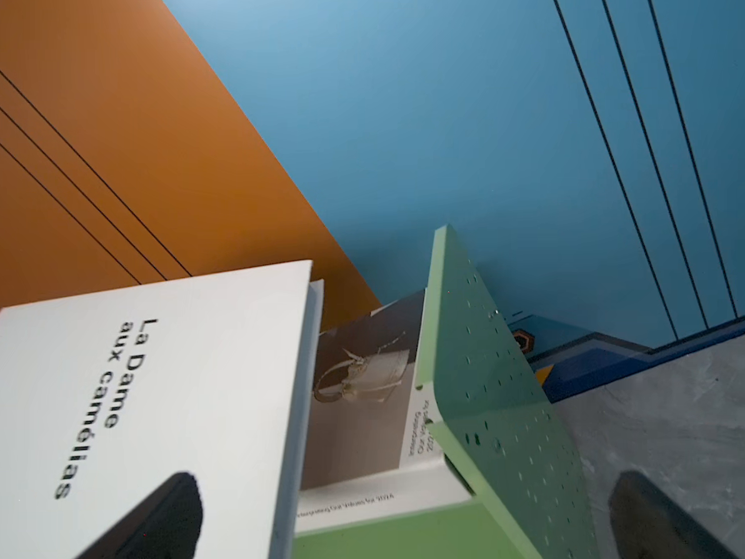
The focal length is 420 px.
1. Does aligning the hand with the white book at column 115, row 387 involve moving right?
No
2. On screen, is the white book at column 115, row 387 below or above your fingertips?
Above
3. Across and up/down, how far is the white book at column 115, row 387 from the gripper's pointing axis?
194 mm to the left / 119 mm down
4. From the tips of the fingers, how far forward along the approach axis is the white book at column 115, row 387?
159 mm
